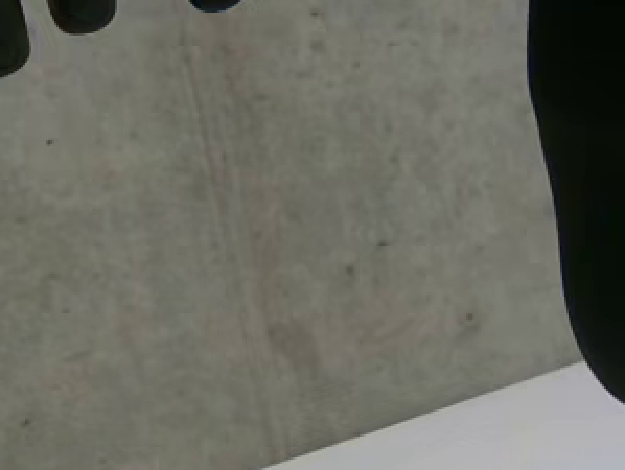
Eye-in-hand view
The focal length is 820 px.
- depth reading for the spot at <258, 170> (centimetres): 71.6
- depth reading for the spot at <410, 32> (centimetres): 77.1
- depth reading for the spot at <504, 226> (centimetres): 81.8
- depth reading for the spot at <105, 163> (centimetres): 66.2
